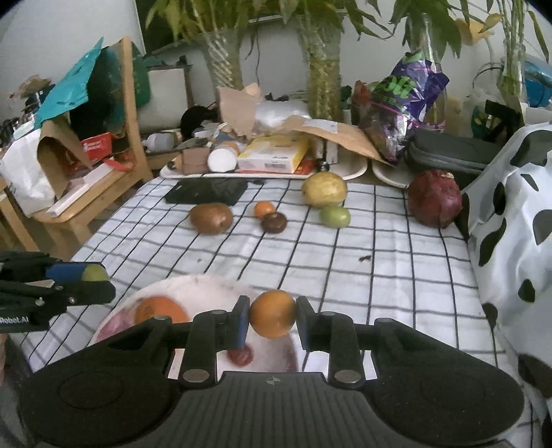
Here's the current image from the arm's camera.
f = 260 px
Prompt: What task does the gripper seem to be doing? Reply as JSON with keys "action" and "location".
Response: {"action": "picking up or placing a piece of fruit", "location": "over a plate on the table"}

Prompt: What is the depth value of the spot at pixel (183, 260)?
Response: 12.4 inches, roughly.

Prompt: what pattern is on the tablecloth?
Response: dark grid lines on white

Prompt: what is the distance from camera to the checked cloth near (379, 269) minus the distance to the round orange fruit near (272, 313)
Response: My estimate is 5.3 inches.

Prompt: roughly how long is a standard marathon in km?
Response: about 42 km

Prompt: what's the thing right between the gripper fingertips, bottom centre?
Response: a round orange fruit

